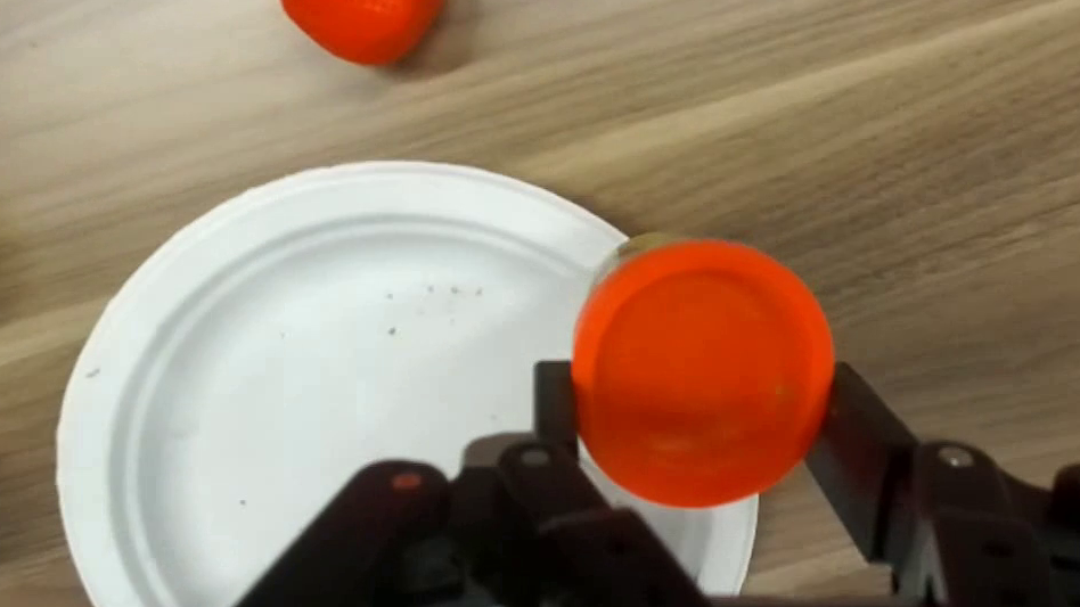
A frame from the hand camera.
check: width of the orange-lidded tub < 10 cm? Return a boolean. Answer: True
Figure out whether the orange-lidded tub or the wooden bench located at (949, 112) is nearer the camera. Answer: The orange-lidded tub.
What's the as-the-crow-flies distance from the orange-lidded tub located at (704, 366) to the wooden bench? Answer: 14.9 cm.
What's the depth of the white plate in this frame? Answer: 27.5 cm.
